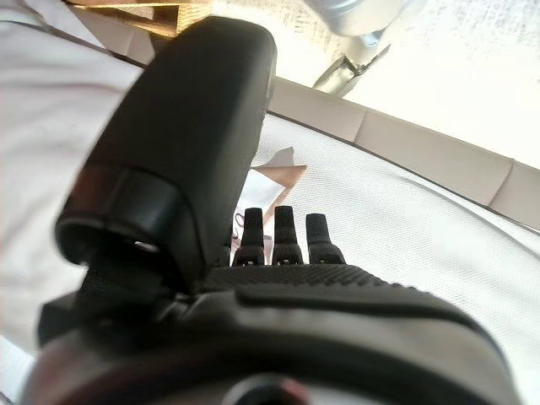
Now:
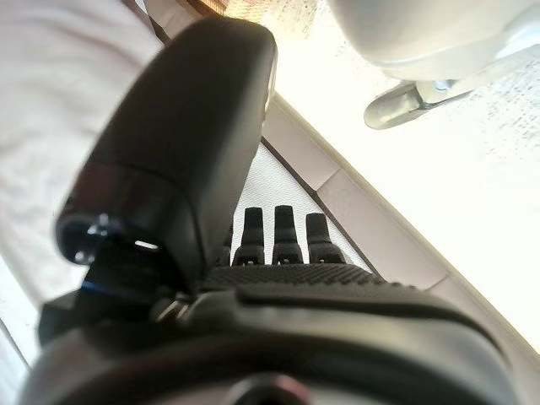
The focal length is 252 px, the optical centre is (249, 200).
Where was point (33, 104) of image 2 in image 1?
[20, 175]
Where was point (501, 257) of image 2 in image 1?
[529, 139]
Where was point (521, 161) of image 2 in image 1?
[507, 47]
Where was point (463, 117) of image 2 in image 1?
[441, 29]
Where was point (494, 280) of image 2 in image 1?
[532, 163]
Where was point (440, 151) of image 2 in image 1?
[434, 68]
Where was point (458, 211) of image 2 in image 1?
[474, 115]
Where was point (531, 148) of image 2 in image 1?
[510, 32]
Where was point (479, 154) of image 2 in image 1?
[470, 56]
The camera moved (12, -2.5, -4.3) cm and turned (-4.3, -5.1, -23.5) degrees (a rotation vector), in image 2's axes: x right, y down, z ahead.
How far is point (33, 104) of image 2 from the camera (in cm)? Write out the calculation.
Match in image 1: (20, 175)
Lens distortion: small
Corrected for the turn = (20, 175) rotated by (4.3, 5.1, 23.5) degrees = (83, 77)
Disparity in x = 83 - 33 = 50 px
Pixels from centre = 83 - 249 = -166 px
Depth = (focal length × move right - pixels from centre × move ahead) / disparity = (252 × 12 - (-166) × (-4.3)) / 50 = (3024 - 713.8) / 50 = 2310.2 / 50 = 46.2 cm
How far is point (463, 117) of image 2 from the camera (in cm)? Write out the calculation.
Match in image 1: (441, 29)
Lens distortion: small
Corrected for the turn = (441, 29) rotated by (4.3, 5.1, 23.5) degrees = (555, 94)
Disparity in x = 555 - 463 = 92 px
Pixels from centre = 555 - 249 = 306 px
Depth = (focal length × move right - pixels from centre × move ahead) / disparity = (252 × 12 - 306 × (-4.3)) / 92 = (3024 - (-1315.8)) / 92 = 4339.8 / 92 = 47.2 cm
